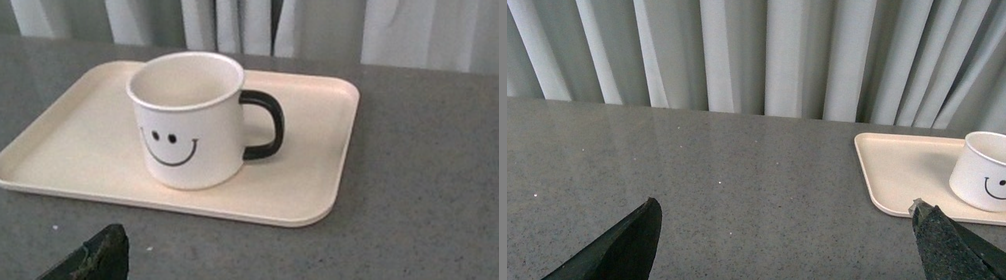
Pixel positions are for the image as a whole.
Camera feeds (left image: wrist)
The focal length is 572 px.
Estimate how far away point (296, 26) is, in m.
0.67
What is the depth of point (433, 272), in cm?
40.8
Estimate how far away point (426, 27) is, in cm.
63.1
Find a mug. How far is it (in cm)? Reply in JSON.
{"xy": [190, 120], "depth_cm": 43.2}
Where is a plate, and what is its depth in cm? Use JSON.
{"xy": [62, 145], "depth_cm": 53.8}
